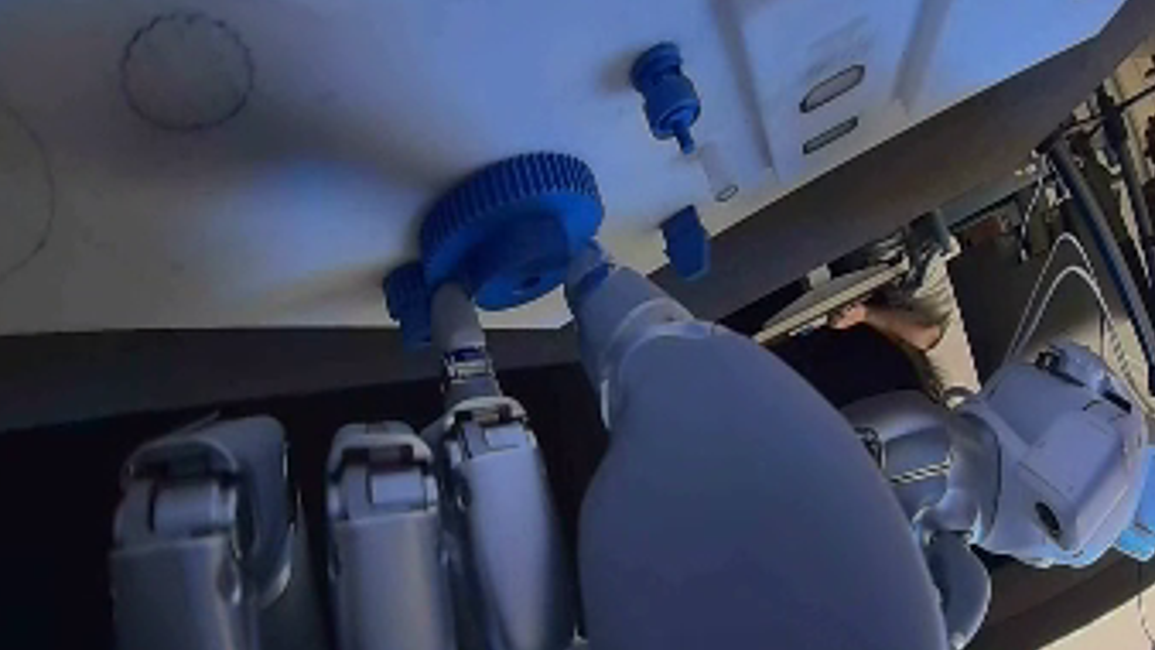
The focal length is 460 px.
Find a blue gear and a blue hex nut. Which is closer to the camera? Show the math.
Blue gear: at (510, 234), depth ≈ 13.0 cm
Blue hex nut: at (671, 97), depth ≈ 10.1 cm
Depths: 10.1 < 13.0
Closer: blue hex nut
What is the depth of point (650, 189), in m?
0.17
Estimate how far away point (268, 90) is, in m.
0.07
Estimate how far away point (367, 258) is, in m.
0.14
